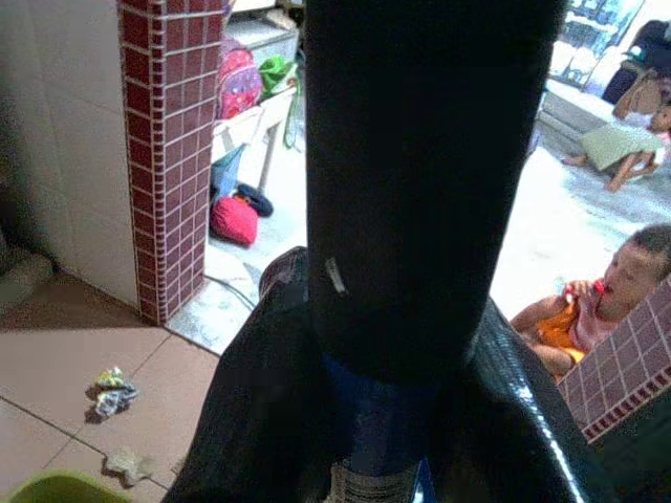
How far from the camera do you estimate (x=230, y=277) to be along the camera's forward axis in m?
1.12

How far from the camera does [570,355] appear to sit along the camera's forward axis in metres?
0.95

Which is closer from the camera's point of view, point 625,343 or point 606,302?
point 625,343

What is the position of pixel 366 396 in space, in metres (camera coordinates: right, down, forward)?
(0.004, 0.021, 0.061)

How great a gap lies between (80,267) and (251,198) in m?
0.52

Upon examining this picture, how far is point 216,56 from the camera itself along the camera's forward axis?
73.2 cm

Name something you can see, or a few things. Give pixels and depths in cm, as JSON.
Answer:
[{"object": "blue handle", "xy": [367, 444], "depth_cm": 6.7}]

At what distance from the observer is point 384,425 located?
64mm

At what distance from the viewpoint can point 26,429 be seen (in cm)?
75.9

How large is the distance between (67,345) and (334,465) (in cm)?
99.6

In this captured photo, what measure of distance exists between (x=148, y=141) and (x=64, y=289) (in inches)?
20.19

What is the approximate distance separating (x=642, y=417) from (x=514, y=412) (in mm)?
767

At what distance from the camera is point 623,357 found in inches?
28.16

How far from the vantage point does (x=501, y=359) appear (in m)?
0.06

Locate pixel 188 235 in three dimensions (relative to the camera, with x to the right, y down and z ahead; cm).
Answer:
(-31.6, -2.7, 90.0)

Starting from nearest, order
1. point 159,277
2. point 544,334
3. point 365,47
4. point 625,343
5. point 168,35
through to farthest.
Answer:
point 365,47, point 168,35, point 625,343, point 159,277, point 544,334

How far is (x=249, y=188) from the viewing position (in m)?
1.35

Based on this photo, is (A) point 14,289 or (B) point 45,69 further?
(A) point 14,289
